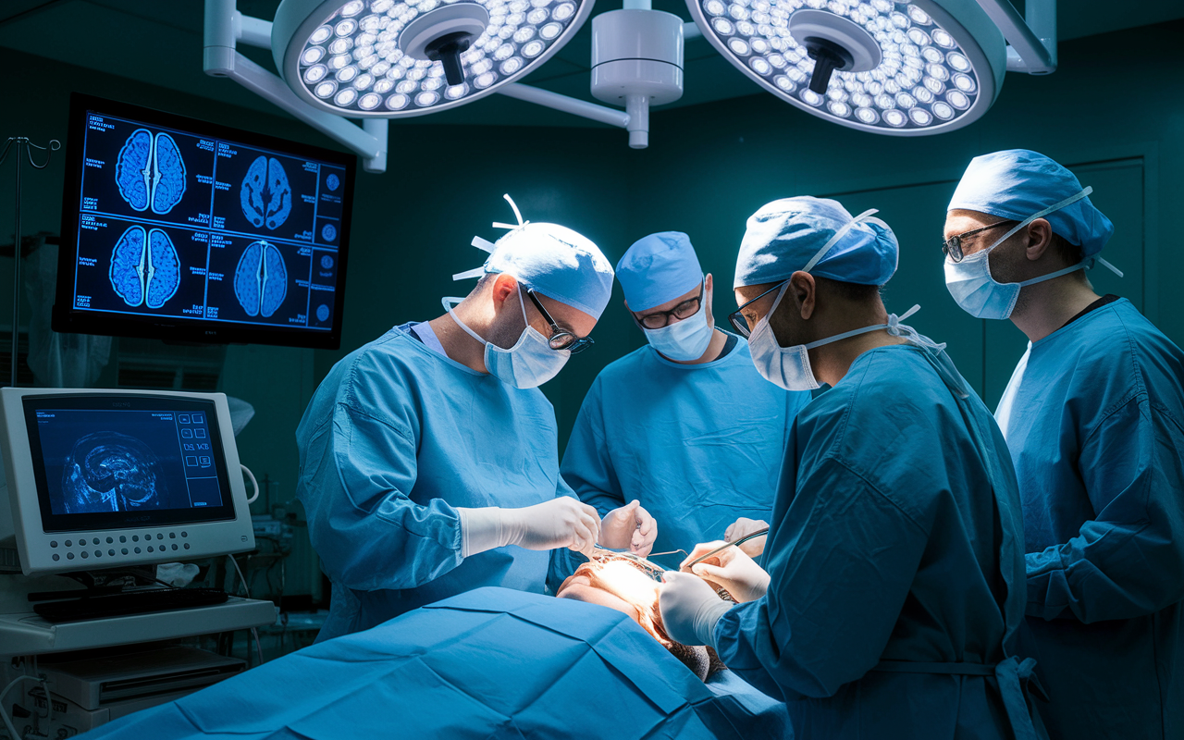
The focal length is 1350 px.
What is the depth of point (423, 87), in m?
1.795
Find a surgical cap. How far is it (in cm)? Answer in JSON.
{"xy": [1031, 195], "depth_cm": 218.2}
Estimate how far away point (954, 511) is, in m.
1.710
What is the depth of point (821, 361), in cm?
195.1
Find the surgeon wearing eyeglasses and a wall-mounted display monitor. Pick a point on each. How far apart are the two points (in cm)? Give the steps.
Surgeon wearing eyeglasses: at (456, 440), depth ≈ 230.8 cm
Wall-mounted display monitor: at (200, 231), depth ≈ 286.7 cm
Difference across the image ≈ 73.0 cm
Depth difference = 286.7 − 230.8 = 55.9 cm
Distance = √(difference across the image² + depth difference²) = √(73.0² + 55.9²) = 91.9 cm
